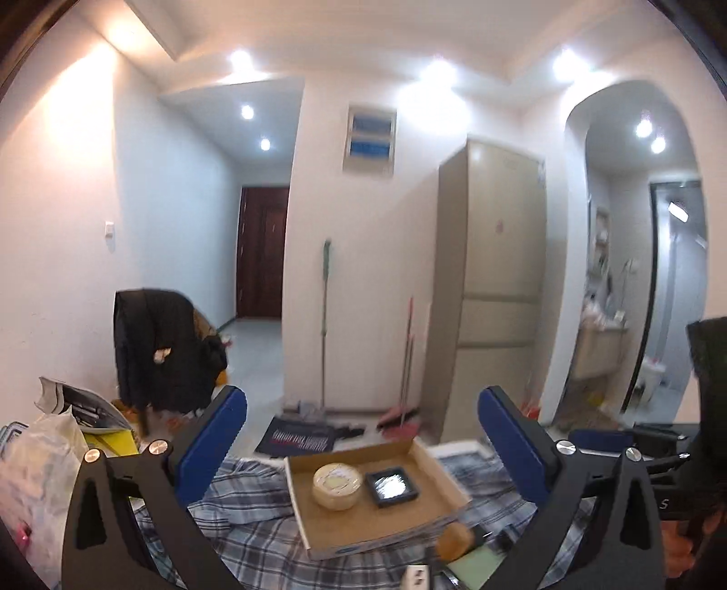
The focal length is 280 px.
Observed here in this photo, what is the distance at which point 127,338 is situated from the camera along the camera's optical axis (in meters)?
1.01

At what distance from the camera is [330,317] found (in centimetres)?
173.4

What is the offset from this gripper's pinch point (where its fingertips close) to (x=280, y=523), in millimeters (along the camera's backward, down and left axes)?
(-167, 275, 118)

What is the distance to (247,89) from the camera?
1.54 metres

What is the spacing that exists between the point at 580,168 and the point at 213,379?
8.747 feet

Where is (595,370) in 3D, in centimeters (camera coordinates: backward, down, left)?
(-157.3, 50.0, -181.3)

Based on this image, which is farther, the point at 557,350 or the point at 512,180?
the point at 557,350

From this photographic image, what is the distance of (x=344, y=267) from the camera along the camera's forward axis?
1.70 m

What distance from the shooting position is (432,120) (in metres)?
1.58

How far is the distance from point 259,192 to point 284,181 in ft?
1.45

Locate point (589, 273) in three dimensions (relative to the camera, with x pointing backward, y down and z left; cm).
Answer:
(-190.3, -29.6, -205.3)

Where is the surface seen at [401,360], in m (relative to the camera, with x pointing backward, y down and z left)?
(-1.823, 0.360, -0.259)

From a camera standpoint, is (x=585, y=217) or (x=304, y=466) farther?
(x=585, y=217)

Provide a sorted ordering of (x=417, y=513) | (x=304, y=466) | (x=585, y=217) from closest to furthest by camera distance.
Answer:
(x=417, y=513) → (x=304, y=466) → (x=585, y=217)

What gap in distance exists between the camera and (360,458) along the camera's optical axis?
1.443 ft

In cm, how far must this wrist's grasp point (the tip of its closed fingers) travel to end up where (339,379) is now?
173.8

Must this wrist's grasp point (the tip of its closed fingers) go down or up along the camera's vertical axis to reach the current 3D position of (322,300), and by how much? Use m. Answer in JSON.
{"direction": "up", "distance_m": 0.070}

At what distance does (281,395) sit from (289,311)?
0.80 metres

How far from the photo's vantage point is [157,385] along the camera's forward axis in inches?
43.46

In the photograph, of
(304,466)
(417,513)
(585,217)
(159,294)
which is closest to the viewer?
(417,513)

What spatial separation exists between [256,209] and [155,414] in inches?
135.76

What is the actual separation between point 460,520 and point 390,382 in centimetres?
154.2

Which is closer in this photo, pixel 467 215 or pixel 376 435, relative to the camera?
pixel 467 215

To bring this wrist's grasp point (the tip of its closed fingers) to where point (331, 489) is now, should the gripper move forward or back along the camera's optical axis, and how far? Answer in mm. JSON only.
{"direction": "forward", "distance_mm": 201}

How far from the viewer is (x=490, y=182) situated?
120.1 centimetres

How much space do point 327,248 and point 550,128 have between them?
5.963 ft

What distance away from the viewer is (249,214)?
157.73 inches
